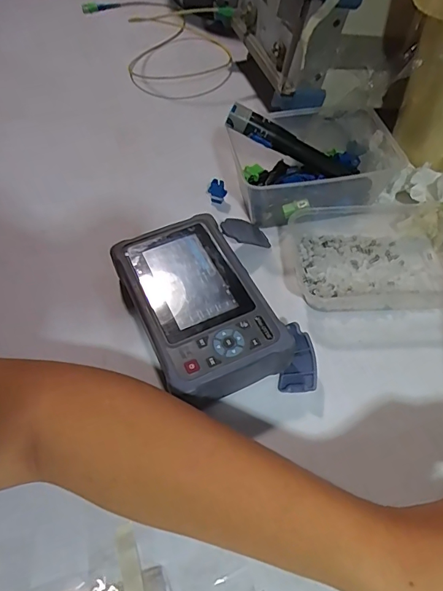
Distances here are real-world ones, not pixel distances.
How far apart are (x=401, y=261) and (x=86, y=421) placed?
1.127 ft

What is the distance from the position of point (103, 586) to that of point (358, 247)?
37.3 centimetres

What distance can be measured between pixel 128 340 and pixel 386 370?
0.772 ft

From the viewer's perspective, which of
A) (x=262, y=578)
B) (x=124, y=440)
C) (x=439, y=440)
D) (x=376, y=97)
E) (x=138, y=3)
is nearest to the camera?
(x=124, y=440)

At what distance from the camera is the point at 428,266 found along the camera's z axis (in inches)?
17.52

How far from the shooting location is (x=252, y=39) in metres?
0.61

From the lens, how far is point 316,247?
452 mm

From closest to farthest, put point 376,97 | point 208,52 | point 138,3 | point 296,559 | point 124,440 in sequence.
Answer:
1. point 296,559
2. point 124,440
3. point 376,97
4. point 208,52
5. point 138,3

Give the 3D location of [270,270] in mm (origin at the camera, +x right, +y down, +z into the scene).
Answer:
(51, -26, 445)

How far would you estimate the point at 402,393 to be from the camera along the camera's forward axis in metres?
0.37

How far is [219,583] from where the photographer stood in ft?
0.95

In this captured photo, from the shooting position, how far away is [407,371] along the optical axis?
14.98 inches

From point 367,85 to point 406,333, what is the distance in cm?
30.8

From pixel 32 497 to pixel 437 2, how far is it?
541 mm

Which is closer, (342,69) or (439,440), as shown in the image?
(439,440)

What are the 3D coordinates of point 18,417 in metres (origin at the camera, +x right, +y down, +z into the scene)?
(-0.125, 0.075, 0.263)

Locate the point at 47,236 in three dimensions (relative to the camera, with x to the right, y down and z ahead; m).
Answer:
(-0.200, -0.067, 0.493)

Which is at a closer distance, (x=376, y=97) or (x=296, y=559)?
(x=296, y=559)

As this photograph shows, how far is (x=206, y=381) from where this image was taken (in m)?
0.33

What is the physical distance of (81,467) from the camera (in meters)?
0.26

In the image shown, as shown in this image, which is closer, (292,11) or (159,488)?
(159,488)

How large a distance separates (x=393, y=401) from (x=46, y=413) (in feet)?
0.90

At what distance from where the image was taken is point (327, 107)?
0.53m
